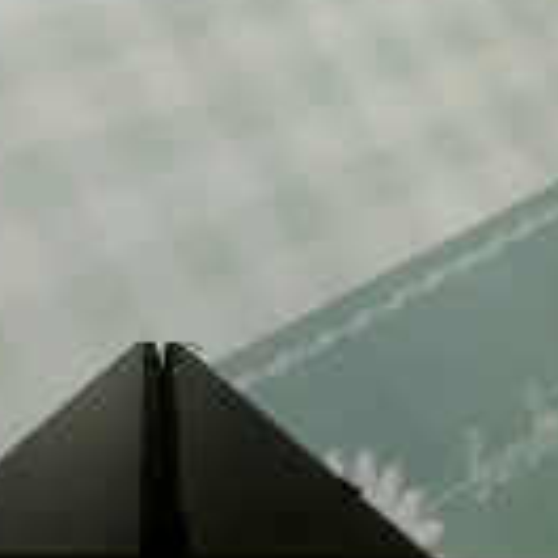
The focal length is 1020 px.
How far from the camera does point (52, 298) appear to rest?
528 mm

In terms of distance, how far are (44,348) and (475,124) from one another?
1.271 ft

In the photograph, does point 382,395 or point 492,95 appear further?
point 492,95

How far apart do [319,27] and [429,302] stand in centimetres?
20.8

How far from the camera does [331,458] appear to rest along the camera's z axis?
0.584 metres

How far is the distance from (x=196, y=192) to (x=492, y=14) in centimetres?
34.2

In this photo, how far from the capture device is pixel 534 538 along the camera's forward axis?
63.6 cm

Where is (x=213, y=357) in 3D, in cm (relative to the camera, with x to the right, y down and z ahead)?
(-3.6, 4.3, 56.7)

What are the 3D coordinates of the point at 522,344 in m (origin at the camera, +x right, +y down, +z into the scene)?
(0.160, 0.043, 0.694)

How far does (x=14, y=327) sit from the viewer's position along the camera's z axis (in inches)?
20.14

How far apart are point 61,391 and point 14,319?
0.144 feet

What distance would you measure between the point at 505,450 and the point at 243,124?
25.9 centimetres

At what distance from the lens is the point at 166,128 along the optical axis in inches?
23.92

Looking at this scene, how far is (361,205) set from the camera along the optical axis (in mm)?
667

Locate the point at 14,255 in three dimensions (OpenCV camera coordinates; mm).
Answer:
(-139, -12, 526)

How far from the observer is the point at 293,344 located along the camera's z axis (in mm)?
598

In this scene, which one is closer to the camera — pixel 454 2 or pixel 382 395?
pixel 382 395

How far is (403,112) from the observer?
2.367ft

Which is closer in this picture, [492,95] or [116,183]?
[116,183]

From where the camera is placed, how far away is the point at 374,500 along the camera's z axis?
0.590 meters

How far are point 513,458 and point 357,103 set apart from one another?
0.252 metres
